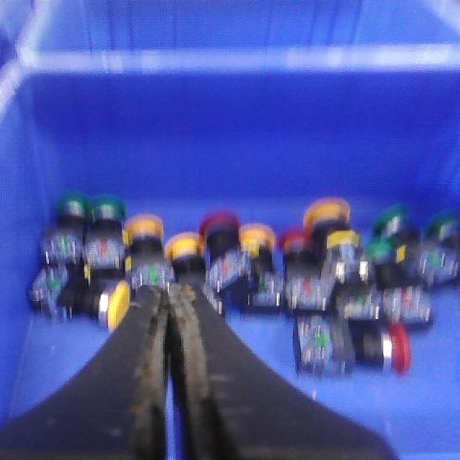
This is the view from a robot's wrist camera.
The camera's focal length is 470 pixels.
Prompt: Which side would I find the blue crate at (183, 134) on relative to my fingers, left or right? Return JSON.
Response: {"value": "right"}

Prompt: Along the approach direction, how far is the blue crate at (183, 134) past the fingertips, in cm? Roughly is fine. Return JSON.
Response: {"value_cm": 32}

